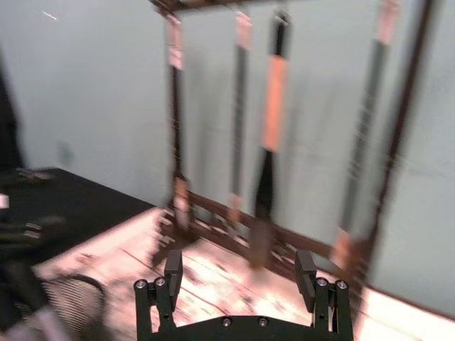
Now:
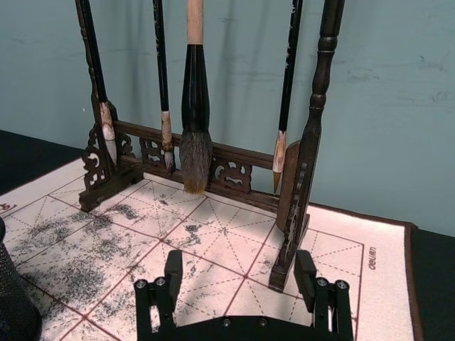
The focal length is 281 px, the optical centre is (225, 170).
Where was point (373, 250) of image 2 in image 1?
out of view
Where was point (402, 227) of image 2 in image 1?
out of view
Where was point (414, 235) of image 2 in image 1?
out of view
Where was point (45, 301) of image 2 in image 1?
out of view
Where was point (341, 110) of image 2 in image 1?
out of view
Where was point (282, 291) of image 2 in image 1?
out of view
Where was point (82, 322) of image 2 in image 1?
out of view
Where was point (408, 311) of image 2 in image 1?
out of view
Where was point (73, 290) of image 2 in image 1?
out of view
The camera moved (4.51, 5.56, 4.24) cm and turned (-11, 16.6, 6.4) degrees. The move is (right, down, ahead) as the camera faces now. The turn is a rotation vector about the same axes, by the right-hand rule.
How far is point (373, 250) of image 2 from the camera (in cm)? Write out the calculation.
Match in image 1: out of view, so can't triangulate
Depth by eye ≈ 29.7 cm
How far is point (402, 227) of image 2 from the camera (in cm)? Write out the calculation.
Match in image 1: out of view, so can't triangulate
Depth by eye ≈ 32.6 cm
